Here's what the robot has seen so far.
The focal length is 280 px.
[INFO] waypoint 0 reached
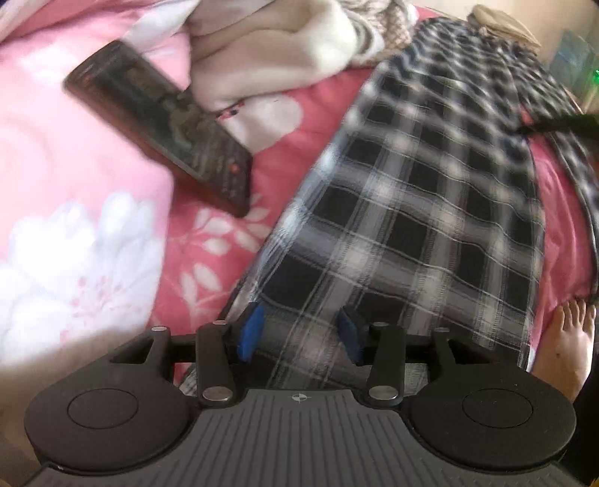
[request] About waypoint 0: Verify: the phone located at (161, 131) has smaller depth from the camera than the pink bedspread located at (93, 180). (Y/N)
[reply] N
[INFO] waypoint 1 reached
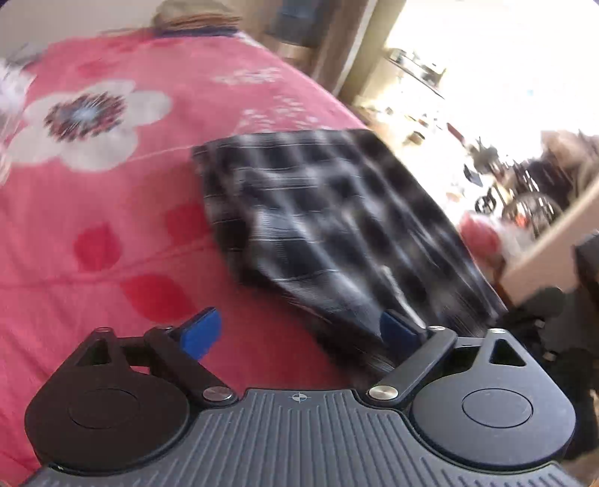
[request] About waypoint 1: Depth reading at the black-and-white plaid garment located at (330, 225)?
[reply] 9.9 in
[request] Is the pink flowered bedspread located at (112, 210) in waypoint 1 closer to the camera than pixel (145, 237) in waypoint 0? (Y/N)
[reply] N
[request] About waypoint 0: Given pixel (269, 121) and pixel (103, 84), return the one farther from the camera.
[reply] Pixel (269, 121)
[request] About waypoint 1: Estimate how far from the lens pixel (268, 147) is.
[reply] 11.2 in
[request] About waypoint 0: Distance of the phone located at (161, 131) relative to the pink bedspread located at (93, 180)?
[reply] 2.4 in
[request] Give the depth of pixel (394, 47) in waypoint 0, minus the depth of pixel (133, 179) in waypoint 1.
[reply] 3.1 in
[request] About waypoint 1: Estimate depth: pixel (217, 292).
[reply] 7.8 in
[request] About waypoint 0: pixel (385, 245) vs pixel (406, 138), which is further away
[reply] Pixel (406, 138)
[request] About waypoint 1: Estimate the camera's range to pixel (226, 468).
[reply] 1.6 in
